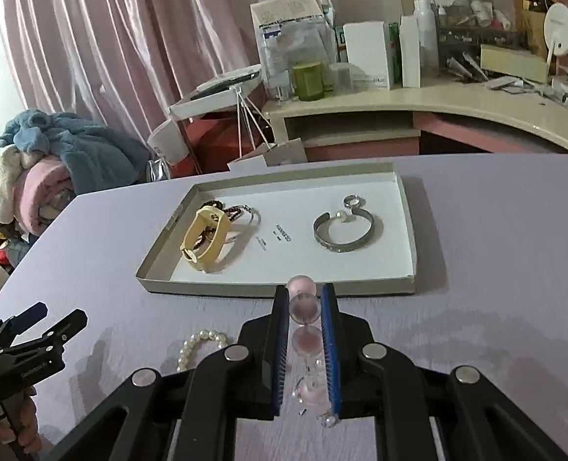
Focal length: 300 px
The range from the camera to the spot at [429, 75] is 75.5 centimeters.
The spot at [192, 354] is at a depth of 25.9 centimeters.
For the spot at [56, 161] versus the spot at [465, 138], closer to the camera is the spot at [465, 138].
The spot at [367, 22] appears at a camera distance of 60.6 centimeters.
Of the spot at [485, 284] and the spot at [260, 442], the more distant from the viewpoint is the spot at [485, 284].
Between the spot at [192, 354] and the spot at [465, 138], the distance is 69.0 centimeters.
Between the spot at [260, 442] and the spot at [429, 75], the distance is 96.1 centimeters.
